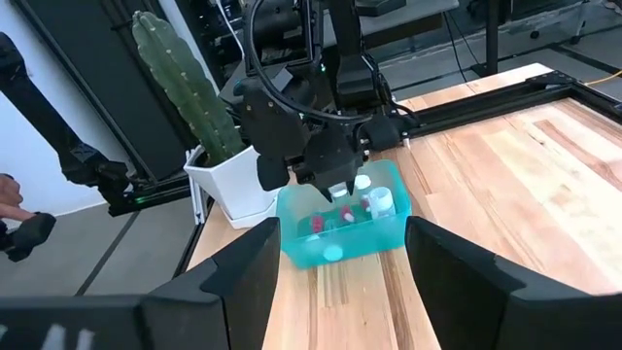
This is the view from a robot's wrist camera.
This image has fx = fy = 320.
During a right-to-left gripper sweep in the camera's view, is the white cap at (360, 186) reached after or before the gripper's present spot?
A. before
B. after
A
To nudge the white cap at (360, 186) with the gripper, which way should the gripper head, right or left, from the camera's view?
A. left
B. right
B
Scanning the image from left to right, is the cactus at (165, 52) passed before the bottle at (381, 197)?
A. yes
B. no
A
